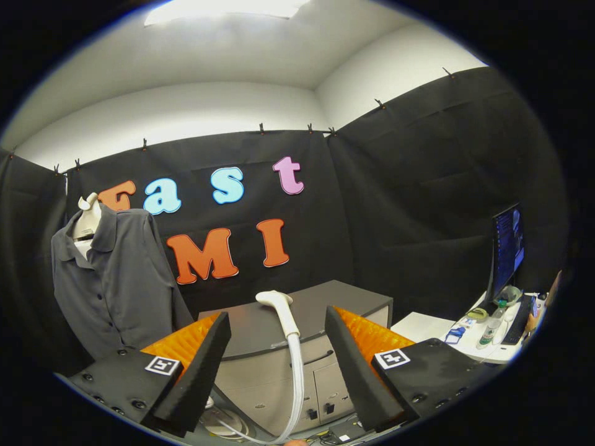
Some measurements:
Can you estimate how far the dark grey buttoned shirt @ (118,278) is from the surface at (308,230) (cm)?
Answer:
About 113.2 cm
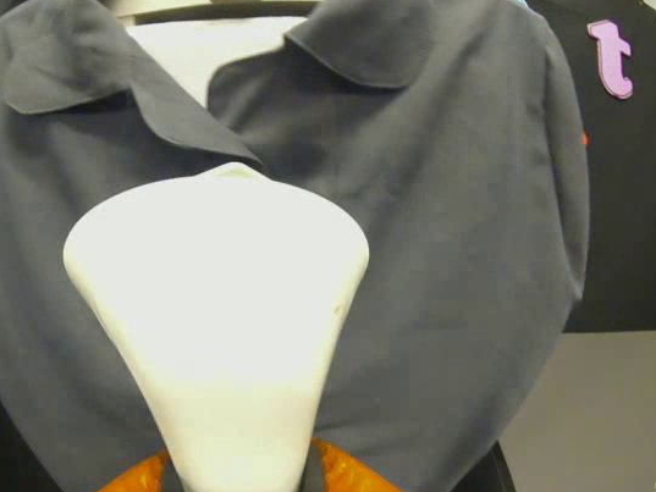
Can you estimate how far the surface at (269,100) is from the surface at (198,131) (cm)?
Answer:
About 4.6 cm
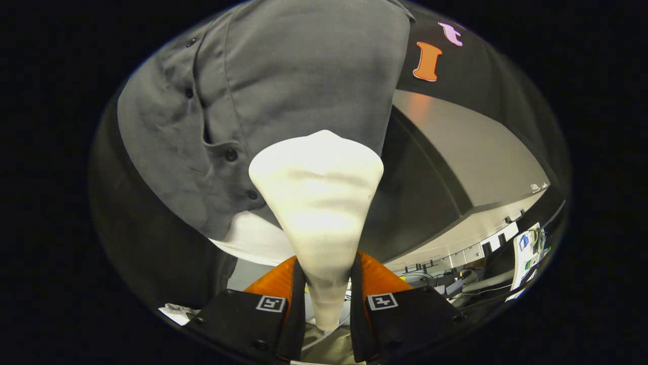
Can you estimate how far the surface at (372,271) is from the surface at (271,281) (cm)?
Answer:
About 7.4 cm
